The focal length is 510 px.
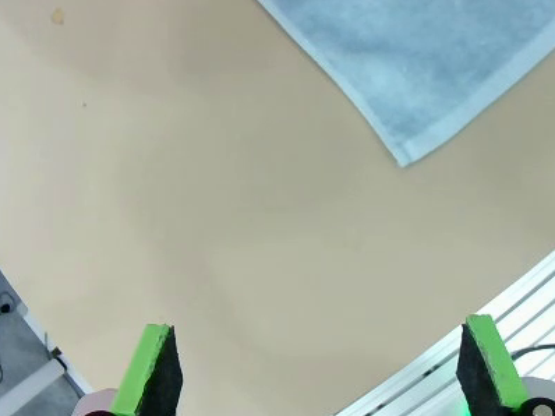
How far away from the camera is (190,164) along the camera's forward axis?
0.473m

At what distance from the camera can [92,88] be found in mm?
483

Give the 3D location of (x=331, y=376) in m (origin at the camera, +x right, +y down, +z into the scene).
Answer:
(0.051, 0.165, 0.477)

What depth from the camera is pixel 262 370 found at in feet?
1.611

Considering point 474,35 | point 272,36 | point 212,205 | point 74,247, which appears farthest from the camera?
point 74,247

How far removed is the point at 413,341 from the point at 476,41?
280 mm

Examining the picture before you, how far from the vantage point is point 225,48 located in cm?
44.9

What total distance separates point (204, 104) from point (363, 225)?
7.21 inches

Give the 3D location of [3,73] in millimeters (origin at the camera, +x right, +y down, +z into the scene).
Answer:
(-313, -149, 504)

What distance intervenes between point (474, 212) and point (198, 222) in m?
0.255

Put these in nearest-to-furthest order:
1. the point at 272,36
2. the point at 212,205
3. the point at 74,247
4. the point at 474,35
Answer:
the point at 474,35 < the point at 272,36 < the point at 212,205 < the point at 74,247

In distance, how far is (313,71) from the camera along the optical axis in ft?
1.430

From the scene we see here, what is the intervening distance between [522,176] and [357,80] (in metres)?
0.170

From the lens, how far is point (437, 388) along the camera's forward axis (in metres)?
0.600

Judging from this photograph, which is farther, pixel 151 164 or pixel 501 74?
pixel 151 164

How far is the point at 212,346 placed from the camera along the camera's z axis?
49.8 cm

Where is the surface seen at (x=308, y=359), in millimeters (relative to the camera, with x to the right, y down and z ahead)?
(29, 147, 479)

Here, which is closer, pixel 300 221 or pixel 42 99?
pixel 300 221

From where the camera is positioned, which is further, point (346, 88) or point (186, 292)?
point (186, 292)

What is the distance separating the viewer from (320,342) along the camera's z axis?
1.554 feet

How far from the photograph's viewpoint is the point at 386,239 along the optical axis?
445 millimetres

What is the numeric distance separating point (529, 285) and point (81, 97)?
0.550 metres

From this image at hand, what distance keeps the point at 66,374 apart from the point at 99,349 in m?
1.288
